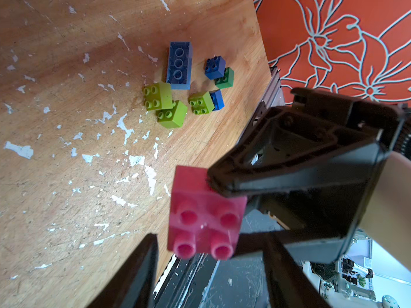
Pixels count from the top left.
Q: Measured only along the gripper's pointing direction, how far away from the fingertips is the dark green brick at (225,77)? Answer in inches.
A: It's 12.9 inches.
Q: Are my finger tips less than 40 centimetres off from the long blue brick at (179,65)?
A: Yes
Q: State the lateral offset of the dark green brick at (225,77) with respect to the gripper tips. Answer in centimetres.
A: 3.3 centimetres to the right, approximately.
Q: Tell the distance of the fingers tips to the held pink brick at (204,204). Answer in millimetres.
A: 21 millimetres in a straight line.
